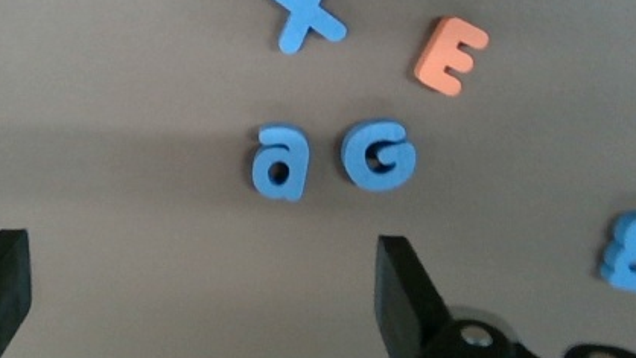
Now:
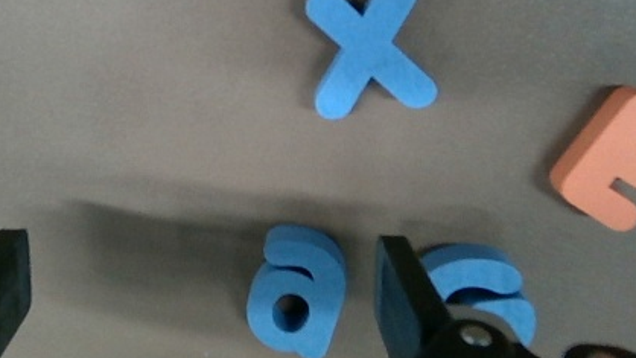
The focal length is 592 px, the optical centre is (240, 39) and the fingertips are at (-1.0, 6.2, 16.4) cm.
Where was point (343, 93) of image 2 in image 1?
[294, 38]
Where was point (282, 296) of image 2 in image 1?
[272, 164]
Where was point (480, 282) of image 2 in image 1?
[383, 137]
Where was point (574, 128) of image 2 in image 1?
[422, 42]
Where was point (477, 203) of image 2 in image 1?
[376, 92]
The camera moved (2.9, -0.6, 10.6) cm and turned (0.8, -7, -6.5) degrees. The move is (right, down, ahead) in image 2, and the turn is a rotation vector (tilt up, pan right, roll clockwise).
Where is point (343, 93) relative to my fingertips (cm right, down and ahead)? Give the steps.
Match in image 1: (294, 38)
Lens distortion: small
Without the rotation = (294, 38) rotated by (-0.8, 7, 6.5) degrees = (367, 57)
Parallax in y = 57 - 93 = -36 px
Pixels from centre = 57 - 39 = 18 px
Depth = (focal length · move down - pixels from centre · move ahead) / parallax = (592 · (-0.6) - 18 · 10.6) / (-36) = (-355.2 - 190.8) / (-36) = -546 / (-36) = 15.2 cm
Right of the camera = (x - centre x) · depth / focal length = (343 - 240) · 15.2 / 592 = 2.6 cm
Down from the camera = (y - centre y) · depth / focal length = (93 - 39) · 15.2 / 592 = 1.4 cm
From the fingertips = (right, down, depth) - fingertips = (2.6, 1.4, 15.2) - (-1.0, 6.2, 16.4) = (3.6, -4.8, -1.2) cm
Between the fingers? no
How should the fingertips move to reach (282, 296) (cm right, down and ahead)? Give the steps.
Match in image 1: (272, 164)
Lens distortion: small
Without the rotation = (272, 164) rotated by (-0.8, 7, 6.5) degrees = (330, 181)
Parallax in y = 181 - 296 = -115 px
Pixels from centre = 181 - 39 = 142 px
Depth = (focal length · move down - pixels from centre · move ahead) / parallax = (592 · (-0.6) - 142 · 10.6) / (-115) = (-355.2 - 1505.2) / (-115) = -1860.4 / (-115) = 16.2 cm
Right of the camera = (x - centre x) · depth / focal length = (282 - 240) · 16.2 / 592 = 1.1 cm
Down from the camera = (y - centre y) · depth / focal length = (296 - 39) · 16.2 / 592 = 7.0 cm
From the fingertips = (right, down, depth) - fingertips = (1.1, 7.0, 16.2) - (-1.0, 6.2, 16.4) = (2.1, 0.8, -0.2) cm
Between the fingers? maybe
